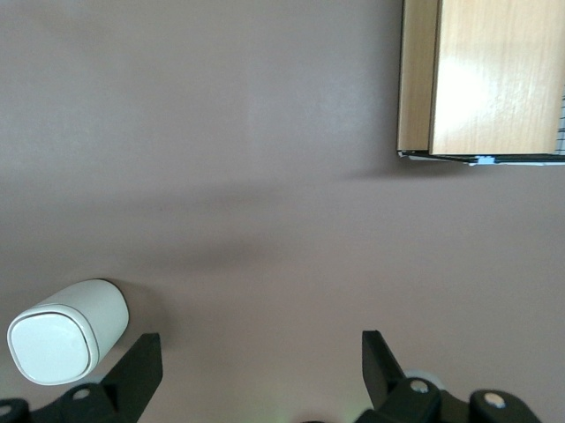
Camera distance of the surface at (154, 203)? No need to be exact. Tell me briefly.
The depth is 0.61 m.
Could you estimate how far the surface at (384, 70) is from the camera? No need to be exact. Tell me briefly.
The surface at (384, 70) sits about 0.56 m away.
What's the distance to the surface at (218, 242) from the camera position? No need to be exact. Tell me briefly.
It's about 0.62 m away.
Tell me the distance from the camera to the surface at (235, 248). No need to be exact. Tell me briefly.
Depth: 0.62 m.
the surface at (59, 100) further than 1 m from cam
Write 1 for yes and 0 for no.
0
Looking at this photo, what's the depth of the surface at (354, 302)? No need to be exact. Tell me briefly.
Roughly 0.64 m from the viewpoint.
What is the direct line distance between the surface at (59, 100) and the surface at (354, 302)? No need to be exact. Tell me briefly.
Estimated: 0.64 m.
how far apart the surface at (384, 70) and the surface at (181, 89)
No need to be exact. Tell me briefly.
roughly 0.34 m
